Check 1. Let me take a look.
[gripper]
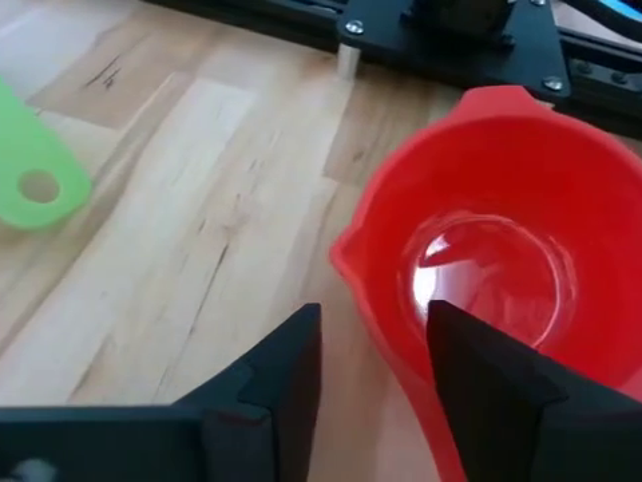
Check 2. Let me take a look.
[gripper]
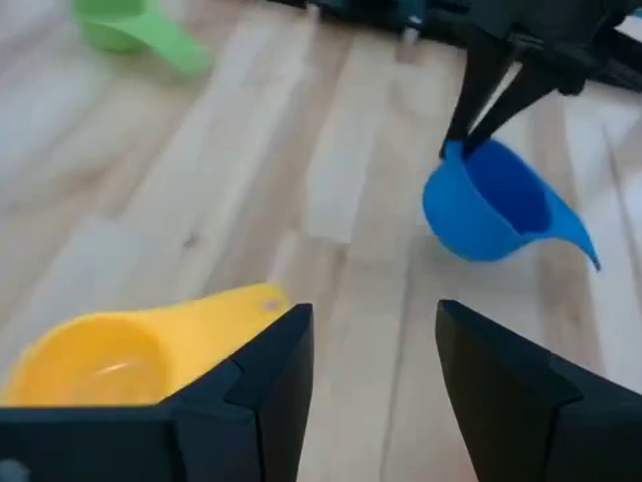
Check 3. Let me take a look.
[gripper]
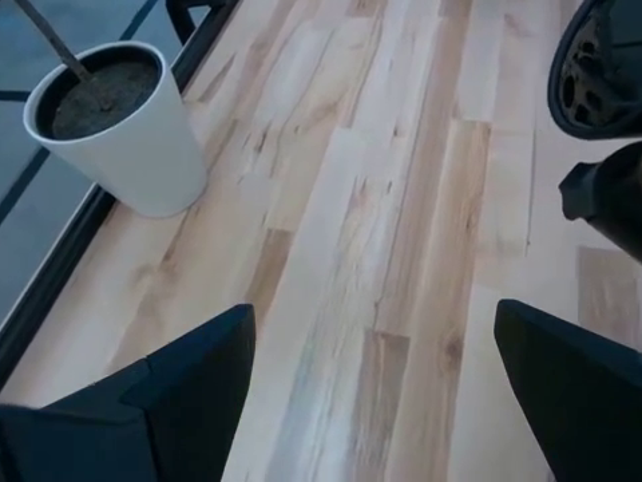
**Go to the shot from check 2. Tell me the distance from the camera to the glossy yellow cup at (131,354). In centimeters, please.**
~22.8 cm.

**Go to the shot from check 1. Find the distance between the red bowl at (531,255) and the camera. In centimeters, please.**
~13.3 cm.

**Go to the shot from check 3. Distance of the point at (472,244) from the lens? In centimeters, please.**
~40.2 cm.

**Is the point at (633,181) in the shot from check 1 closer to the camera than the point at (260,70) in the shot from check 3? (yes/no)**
Yes.

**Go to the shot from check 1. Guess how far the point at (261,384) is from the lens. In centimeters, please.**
~6.5 cm.

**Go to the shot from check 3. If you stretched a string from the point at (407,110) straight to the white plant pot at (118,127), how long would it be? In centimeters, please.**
~31.9 cm.

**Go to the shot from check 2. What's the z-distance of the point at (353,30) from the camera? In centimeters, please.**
~51.7 cm.

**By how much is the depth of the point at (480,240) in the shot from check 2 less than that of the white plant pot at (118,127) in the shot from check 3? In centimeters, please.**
12.2 cm.

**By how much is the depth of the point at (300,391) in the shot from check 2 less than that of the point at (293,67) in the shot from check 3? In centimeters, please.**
51.8 cm.

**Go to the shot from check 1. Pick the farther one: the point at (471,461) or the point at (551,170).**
The point at (551,170).

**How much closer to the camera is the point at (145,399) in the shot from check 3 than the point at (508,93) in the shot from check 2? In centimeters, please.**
16.4 cm.

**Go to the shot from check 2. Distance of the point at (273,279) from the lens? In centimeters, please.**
~28.9 cm.

